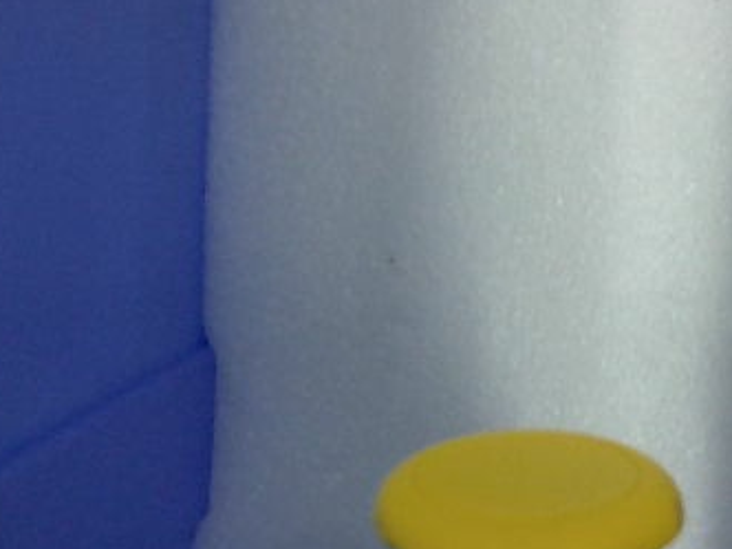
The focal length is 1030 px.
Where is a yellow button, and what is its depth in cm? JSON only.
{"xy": [521, 514], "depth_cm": 13.9}
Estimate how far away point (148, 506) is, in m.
0.165
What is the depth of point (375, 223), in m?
0.189
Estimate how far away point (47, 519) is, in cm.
13.0
